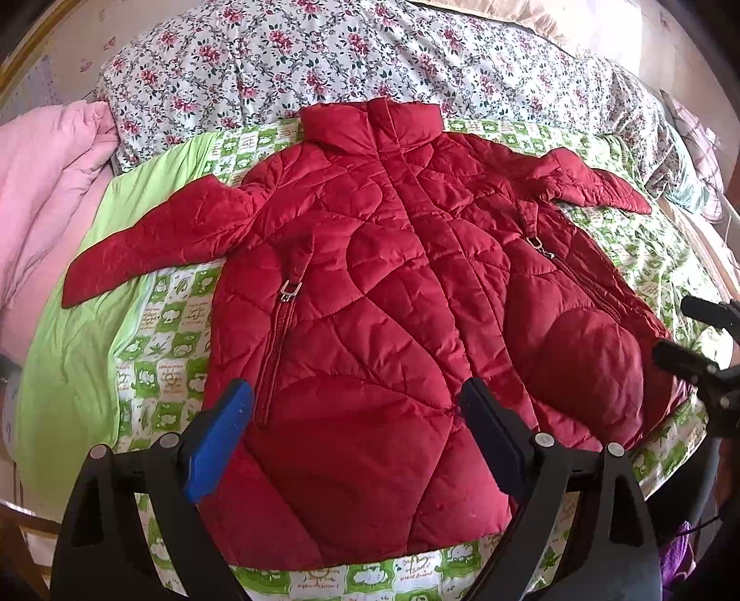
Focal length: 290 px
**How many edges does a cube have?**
A cube has twelve edges.

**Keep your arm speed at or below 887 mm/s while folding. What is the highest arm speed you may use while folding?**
887 mm/s

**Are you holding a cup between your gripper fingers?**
No, no cup is there.

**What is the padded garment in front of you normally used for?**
It is worn over other clothes to keep a person warm in cold weather.

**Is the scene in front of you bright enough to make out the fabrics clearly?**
Yes, the scene is well lit and the fabrics are easy to make out.

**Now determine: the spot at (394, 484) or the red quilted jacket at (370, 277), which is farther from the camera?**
red quilted jacket at (370, 277)

